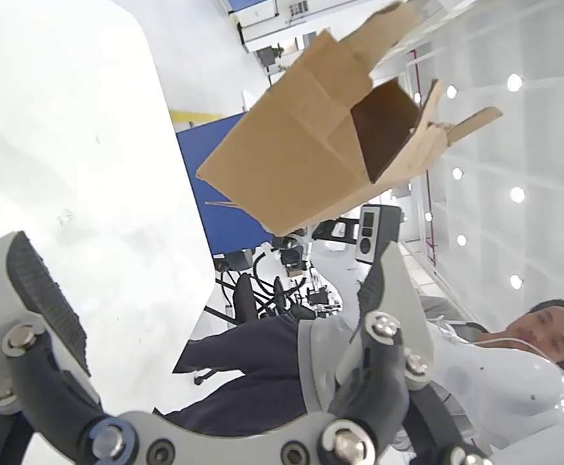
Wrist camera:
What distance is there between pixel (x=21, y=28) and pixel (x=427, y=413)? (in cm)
45.7
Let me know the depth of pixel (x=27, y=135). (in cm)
27.5
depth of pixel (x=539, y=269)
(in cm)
557.1
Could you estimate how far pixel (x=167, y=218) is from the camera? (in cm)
56.0
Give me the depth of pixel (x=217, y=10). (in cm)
518.1
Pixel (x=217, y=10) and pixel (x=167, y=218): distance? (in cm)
601.3
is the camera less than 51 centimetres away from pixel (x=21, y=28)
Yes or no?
yes
